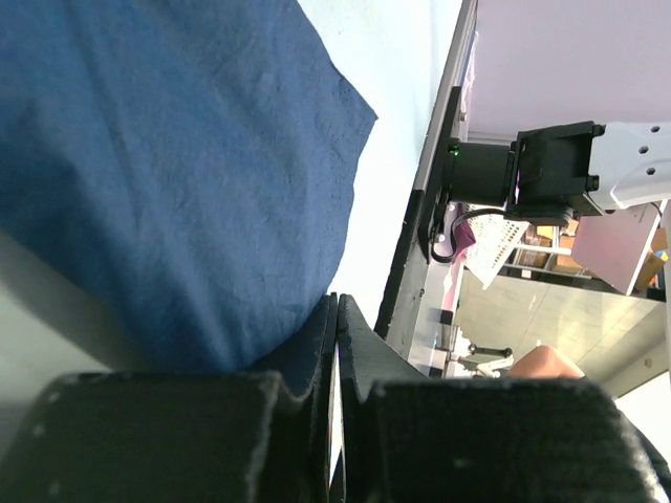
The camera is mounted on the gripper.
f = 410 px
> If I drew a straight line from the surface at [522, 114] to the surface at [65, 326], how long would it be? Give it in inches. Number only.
32.0
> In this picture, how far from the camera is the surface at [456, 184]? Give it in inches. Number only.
16.5
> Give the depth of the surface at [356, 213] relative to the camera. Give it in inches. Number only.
7.9
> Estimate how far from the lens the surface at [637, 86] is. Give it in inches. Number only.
25.0
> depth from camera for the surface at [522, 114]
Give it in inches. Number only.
28.9
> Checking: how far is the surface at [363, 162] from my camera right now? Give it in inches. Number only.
7.8
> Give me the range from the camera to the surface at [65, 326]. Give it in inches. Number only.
2.5
